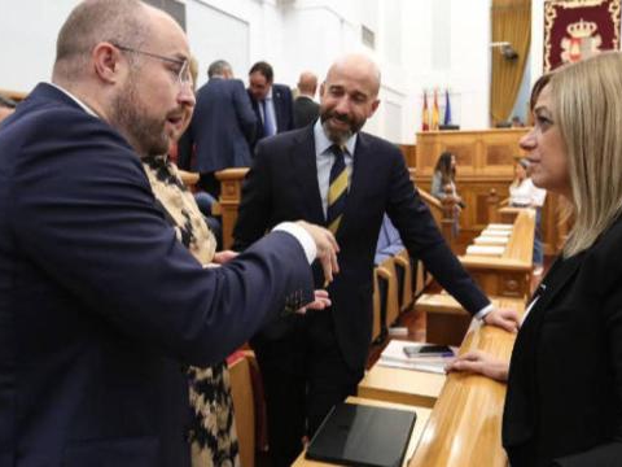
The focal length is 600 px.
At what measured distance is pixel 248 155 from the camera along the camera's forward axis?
4.37 meters

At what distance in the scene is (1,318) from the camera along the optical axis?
0.81 meters

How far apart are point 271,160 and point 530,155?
0.88 m

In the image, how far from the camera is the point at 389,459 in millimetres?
1104

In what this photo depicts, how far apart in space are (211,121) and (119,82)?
3.30 m

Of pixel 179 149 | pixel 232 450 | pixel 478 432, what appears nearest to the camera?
pixel 478 432

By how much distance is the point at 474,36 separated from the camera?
37.4 ft

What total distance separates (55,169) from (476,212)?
8399 mm

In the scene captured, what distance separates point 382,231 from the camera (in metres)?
5.05

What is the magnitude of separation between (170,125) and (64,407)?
0.49m

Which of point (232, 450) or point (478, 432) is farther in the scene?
point (232, 450)

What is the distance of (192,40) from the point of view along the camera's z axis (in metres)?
6.25

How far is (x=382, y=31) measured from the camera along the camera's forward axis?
35.6 ft

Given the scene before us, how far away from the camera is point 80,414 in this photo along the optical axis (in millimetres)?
830

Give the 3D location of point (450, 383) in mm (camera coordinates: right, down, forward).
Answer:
(307, 330, 1304)

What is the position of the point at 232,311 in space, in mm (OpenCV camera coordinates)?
(-109, 110, 848)

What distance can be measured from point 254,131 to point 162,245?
3683mm

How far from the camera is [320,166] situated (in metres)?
1.83

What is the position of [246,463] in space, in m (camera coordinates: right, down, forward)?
(-0.23, 0.83, 2.17)

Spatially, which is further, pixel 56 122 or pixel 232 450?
pixel 232 450

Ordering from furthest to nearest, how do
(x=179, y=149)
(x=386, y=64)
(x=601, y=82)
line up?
1. (x=386, y=64)
2. (x=179, y=149)
3. (x=601, y=82)

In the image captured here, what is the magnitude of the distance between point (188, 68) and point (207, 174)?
10.7ft
